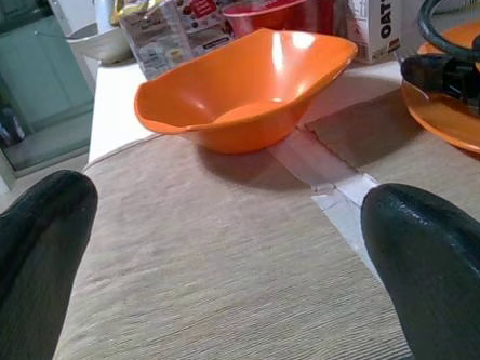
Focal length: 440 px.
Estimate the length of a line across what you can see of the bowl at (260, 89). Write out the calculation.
Physical size ≈ 17.2 cm
Edge pixels: (163, 134), (355, 46)
Apparent size = sqrt((355 - 163)^2 + (134 - 46)^2) = 211 px
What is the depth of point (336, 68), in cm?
33.3
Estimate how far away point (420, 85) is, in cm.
34.3
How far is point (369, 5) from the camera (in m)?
0.430
